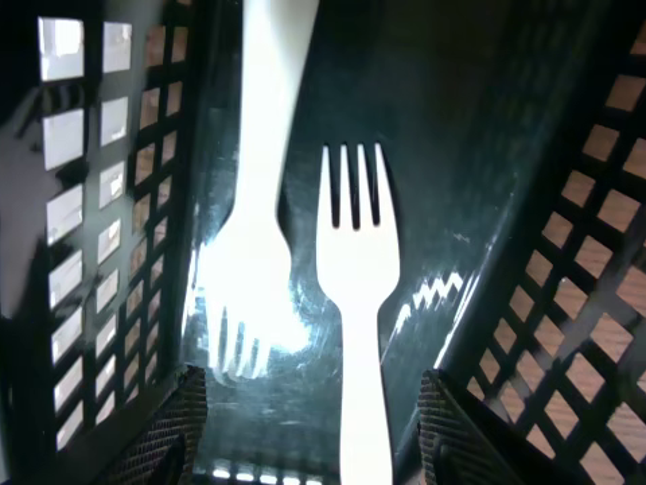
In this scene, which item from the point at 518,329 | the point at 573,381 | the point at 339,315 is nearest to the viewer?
the point at 573,381

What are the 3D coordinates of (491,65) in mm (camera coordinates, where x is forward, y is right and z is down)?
(121, 46, -49)

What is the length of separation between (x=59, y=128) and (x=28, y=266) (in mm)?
21

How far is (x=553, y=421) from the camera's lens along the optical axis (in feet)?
0.352

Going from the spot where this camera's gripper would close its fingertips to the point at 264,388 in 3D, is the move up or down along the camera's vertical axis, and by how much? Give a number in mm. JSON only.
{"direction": "down", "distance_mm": 22}

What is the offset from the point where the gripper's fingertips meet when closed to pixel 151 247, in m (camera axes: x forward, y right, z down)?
(0.016, -0.041, -0.033)

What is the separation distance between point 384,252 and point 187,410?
0.080 metres

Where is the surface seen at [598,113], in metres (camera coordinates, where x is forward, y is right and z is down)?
(0.110, 0.068, -0.032)

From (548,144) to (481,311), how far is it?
2.16 inches

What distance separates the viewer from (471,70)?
0.121m

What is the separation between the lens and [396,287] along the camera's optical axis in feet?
0.495

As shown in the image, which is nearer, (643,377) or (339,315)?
(643,377)

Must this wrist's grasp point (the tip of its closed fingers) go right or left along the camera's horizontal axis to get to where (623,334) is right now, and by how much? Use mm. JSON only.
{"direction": "right", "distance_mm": 66}

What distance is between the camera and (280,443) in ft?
0.602

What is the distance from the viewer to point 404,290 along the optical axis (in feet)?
0.497

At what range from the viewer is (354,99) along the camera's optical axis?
0.124 meters

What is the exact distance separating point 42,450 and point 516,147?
0.452ft

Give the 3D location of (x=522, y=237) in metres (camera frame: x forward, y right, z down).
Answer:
(0.130, 0.059, -0.001)

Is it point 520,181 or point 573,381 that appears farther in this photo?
point 520,181

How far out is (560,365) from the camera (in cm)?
10.8

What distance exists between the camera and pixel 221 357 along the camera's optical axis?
16.2 centimetres

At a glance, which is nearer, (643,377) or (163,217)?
(643,377)

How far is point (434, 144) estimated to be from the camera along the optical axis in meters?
0.130

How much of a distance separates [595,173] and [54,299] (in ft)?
0.394

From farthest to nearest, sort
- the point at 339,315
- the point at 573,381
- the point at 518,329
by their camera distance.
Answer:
the point at 339,315 → the point at 518,329 → the point at 573,381

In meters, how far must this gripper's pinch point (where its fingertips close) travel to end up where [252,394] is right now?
0.084

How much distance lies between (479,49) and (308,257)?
0.079 meters
